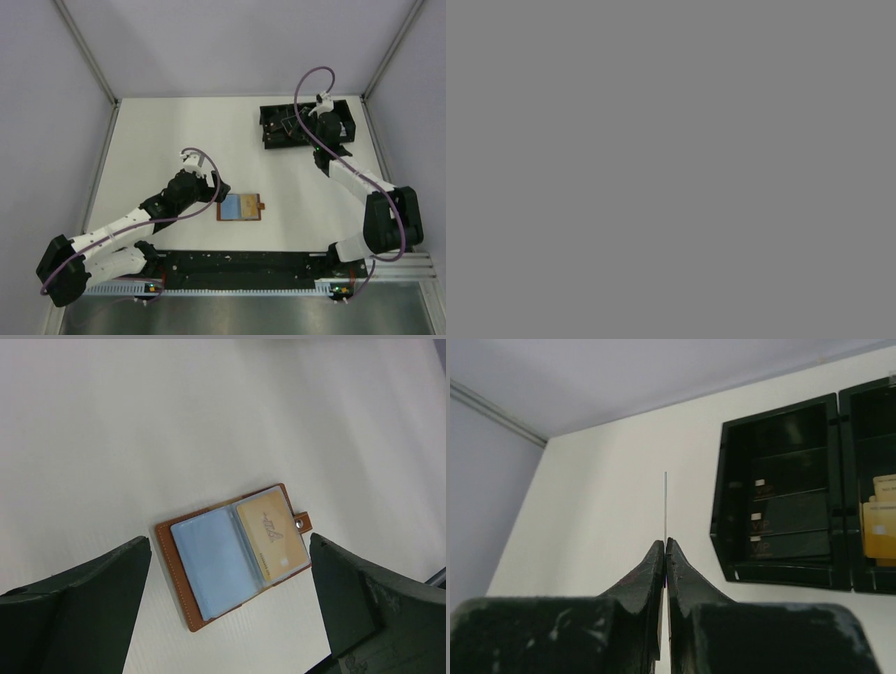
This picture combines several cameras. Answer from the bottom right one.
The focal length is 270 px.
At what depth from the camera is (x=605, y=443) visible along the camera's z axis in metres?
0.613

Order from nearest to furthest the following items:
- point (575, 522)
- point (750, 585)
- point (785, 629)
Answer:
point (785, 629), point (750, 585), point (575, 522)

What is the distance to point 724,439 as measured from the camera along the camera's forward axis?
31.5 centimetres

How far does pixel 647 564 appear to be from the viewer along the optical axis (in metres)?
0.105

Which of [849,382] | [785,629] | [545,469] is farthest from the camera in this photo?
[545,469]

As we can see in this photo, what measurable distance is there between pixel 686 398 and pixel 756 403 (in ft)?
0.527

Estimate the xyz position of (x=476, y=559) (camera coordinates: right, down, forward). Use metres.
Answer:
(-0.528, 0.135, 0.724)

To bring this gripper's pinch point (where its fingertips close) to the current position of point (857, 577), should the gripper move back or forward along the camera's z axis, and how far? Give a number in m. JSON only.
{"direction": "forward", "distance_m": 0.076}

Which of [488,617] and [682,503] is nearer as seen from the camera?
[488,617]

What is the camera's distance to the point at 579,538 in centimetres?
53.8

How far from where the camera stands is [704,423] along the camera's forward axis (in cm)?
45.6

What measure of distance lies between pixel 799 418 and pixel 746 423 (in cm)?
5.5

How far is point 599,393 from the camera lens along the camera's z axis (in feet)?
1.885

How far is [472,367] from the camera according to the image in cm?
59.5

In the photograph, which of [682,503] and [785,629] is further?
[682,503]

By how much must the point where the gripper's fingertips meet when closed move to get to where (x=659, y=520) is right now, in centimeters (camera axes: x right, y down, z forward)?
(-1.9, -0.1, 28.5)

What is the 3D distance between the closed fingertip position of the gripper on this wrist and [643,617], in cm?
10.8

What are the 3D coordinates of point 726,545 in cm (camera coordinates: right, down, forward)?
(5.8, 3.9, 29.2)

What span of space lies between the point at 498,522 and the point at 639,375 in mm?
583

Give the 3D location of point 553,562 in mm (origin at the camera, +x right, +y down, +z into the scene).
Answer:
(-247, 110, 562)

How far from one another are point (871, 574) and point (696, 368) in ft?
1.293

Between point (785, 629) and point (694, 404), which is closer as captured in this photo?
point (785, 629)

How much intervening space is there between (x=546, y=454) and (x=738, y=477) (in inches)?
25.40

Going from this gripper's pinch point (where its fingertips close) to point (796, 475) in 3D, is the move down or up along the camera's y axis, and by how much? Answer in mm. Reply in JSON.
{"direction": "up", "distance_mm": 60}

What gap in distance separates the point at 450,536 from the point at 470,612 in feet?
2.768

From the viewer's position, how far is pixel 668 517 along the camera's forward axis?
0.425 m

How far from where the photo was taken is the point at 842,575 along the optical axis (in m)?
0.233
